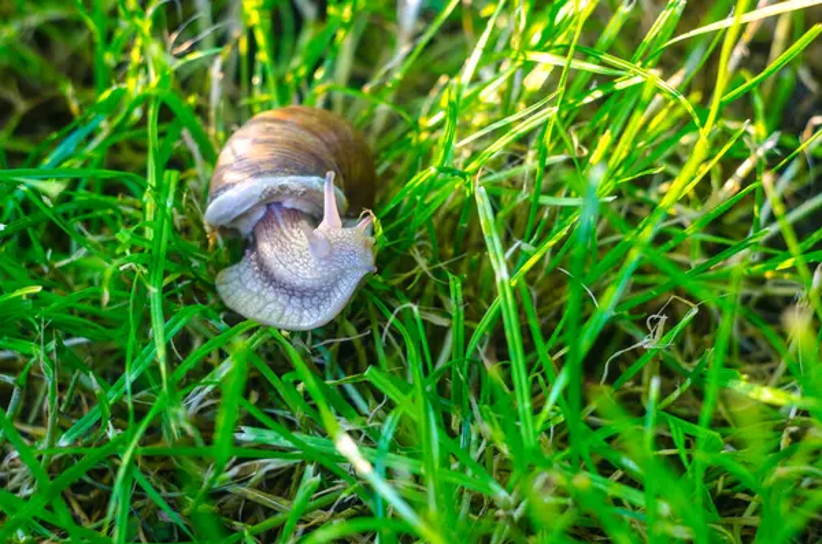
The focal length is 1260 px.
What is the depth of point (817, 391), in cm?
23.9
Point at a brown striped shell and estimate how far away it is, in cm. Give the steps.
Pixel: (289, 167)
Edge pixels: (211, 185), (367, 148)
Size in pixels = √((367 - 211)² + (185 - 148)²) = 160 px
Real size ≈ 3.8 cm
Depth = focal length · real size / size in pixels = 1260 · 3.8 / 160 = 29.9 cm
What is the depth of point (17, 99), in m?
0.346
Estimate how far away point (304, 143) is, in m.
0.299
